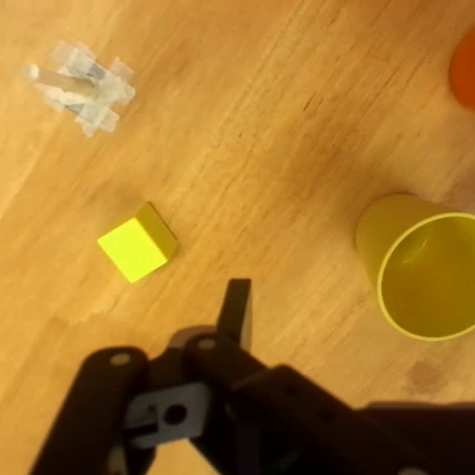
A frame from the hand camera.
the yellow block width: 4 centimetres.
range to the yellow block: 29 centimetres.
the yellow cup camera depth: 32 centimetres.
